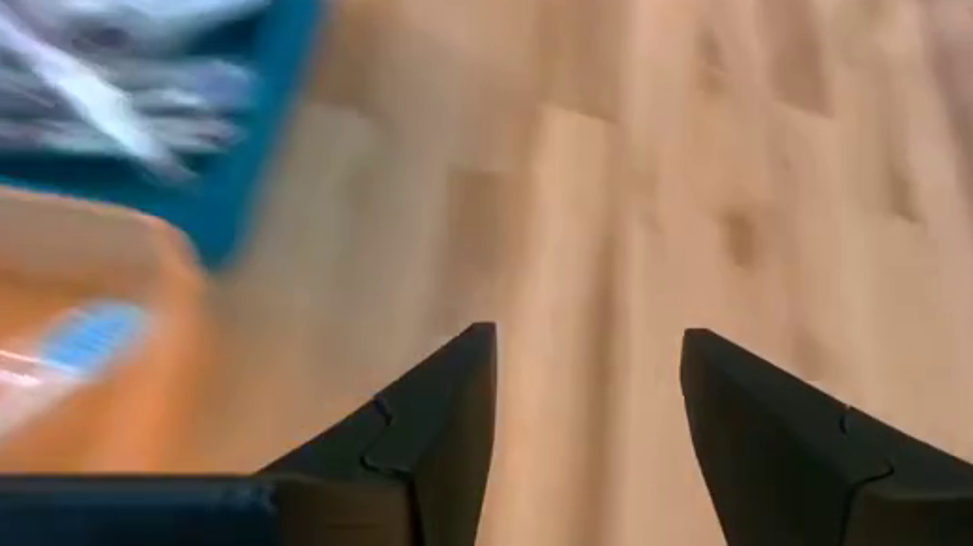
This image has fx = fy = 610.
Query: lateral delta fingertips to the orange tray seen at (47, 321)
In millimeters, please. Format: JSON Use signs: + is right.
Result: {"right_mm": -187}
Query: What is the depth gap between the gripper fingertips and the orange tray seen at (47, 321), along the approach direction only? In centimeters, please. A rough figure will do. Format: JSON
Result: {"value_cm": 10}
